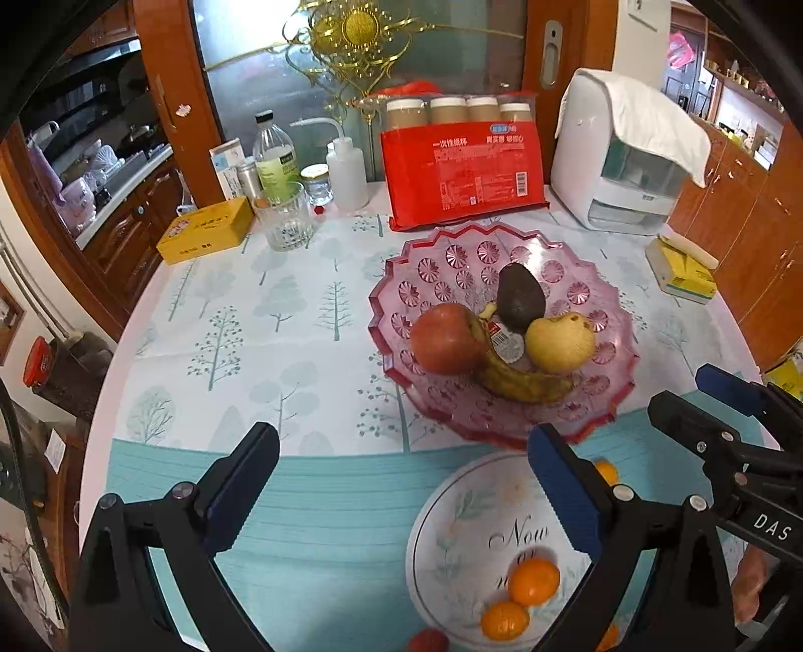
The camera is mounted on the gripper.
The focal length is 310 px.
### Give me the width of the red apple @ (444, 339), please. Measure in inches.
2.6 inches

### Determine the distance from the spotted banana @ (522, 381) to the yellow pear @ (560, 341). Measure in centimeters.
5.3 centimeters

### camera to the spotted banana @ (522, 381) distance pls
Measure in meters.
0.259 meters

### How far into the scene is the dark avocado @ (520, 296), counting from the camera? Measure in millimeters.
310 millimeters

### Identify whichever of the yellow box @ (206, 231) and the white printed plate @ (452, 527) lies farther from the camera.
The yellow box

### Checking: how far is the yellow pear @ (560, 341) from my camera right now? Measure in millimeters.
258 millimeters

